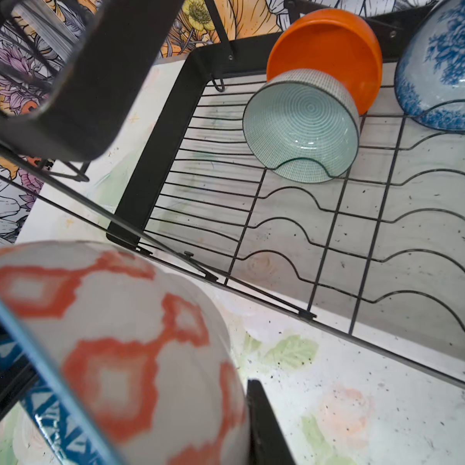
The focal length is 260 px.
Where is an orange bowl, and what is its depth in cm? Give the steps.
Pixel: (329, 42)
Opposite edges: (280, 36), (381, 73)
Span in the image = sqrt((381 - 280)**2 + (73 - 36)**2) = 108 px
True span ~ 9.6 cm
Distance = focal length * true span / span in the image = 260 * 9.6 / 108 = 23.1 cm
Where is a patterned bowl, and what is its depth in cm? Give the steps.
Pixel: (300, 117)
Opposite edges: (243, 125), (359, 125)
Span in the image = 359 - 243 = 116 px
True span ~ 11.1 cm
Distance = focal length * true span / span in the image = 260 * 11.1 / 116 = 24.9 cm
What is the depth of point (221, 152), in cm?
36.5
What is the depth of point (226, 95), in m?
0.39
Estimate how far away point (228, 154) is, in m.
0.36
